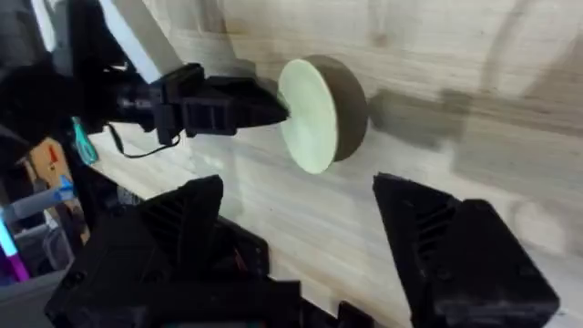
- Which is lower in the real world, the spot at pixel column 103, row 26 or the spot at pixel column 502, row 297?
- It's the spot at pixel column 103, row 26.
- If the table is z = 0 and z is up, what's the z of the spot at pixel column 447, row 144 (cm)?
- It's 0.0 cm up.
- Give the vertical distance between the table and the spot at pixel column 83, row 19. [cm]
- It's 14.1 cm up.
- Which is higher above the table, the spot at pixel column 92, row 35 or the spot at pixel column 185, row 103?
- It's the spot at pixel column 92, row 35.
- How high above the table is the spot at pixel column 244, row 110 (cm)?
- Its height is 6.0 cm.
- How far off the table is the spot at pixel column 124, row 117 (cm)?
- It's 12.3 cm up.
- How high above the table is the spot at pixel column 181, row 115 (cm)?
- It's 10.0 cm up.
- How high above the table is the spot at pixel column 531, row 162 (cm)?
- Its height is 0.0 cm.
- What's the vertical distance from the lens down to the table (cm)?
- It's 28.2 cm up.
